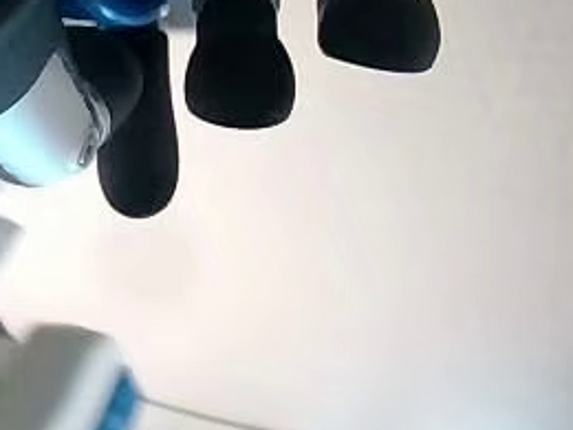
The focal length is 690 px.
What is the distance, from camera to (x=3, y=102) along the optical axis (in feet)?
0.251

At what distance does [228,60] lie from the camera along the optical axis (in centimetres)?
13.1

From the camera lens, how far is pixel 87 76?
0.103 m

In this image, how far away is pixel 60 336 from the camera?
30.9cm

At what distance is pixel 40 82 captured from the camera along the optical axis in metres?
0.083

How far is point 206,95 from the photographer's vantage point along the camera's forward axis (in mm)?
130

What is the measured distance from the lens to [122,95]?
0.109 metres

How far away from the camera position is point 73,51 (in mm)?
102

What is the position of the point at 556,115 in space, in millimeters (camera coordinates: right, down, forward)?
(245, -95, 701)

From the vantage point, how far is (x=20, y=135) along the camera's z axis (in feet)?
0.292
